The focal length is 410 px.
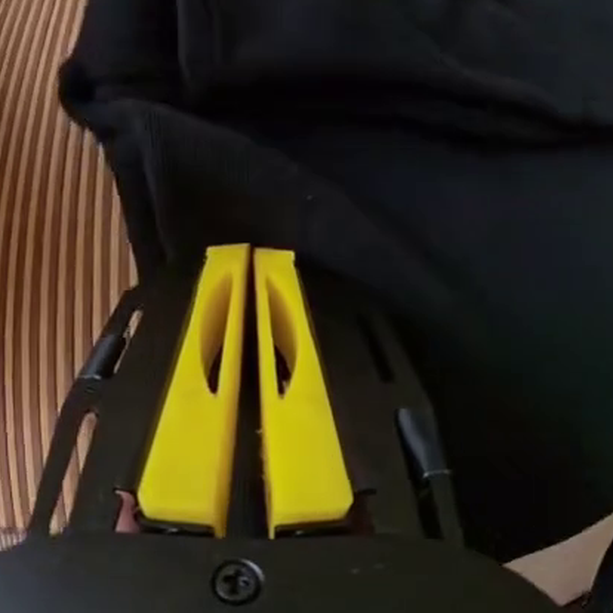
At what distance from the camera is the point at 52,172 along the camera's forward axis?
0.585 ft

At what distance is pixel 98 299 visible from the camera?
0.174 metres

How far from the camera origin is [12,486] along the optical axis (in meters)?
0.154

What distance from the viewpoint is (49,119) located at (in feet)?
0.594

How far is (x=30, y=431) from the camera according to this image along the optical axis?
0.521 ft

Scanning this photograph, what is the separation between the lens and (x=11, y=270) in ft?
0.550

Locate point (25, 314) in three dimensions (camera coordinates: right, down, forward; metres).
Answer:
(-0.131, 0.007, 0.166)

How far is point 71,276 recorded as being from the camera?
0.573 ft

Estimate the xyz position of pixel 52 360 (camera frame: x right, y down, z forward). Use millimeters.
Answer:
(-116, 28, 168)

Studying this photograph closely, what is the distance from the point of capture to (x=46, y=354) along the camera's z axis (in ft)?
0.544

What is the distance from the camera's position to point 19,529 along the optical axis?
15.2 centimetres
